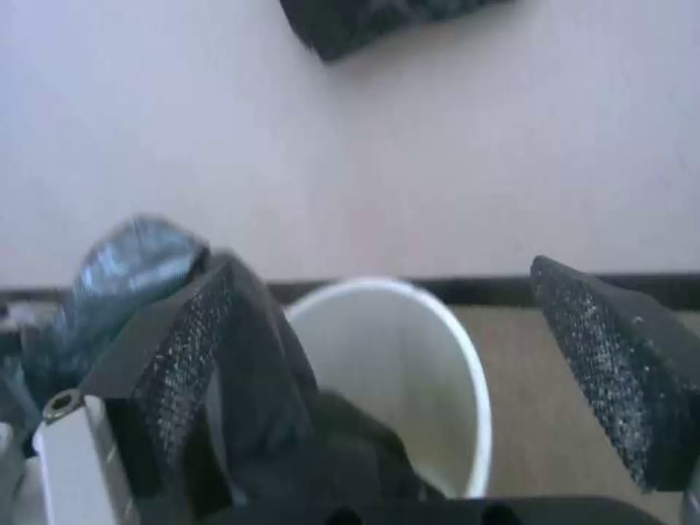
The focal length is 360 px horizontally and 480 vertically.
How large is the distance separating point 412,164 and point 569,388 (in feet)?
1.225

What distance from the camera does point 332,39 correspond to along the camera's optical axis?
0.463 m

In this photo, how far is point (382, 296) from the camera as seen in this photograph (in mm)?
401

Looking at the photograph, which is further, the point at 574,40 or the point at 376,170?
the point at 376,170

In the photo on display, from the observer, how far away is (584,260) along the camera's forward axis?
57.8 centimetres

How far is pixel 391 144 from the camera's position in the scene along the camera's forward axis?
571mm

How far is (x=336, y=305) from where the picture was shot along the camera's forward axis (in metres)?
0.410

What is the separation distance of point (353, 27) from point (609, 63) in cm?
31.5

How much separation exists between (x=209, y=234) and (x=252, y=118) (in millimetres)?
280

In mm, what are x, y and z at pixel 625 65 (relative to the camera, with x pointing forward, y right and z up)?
(419, 331, 178)

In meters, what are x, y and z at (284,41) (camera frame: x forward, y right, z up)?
(0.520, -0.098, 0.246)

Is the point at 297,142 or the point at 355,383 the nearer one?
the point at 355,383

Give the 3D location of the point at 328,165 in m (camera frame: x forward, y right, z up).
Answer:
(0.625, -0.039, 0.128)

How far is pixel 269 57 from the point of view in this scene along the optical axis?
538 millimetres

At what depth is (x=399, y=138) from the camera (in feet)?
1.839

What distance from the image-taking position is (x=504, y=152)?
52.0 centimetres

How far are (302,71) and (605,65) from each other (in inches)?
15.98

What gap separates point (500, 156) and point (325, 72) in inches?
11.06

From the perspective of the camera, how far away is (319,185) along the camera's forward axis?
0.653 m

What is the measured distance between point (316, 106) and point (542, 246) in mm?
414

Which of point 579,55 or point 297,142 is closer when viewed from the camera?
point 579,55
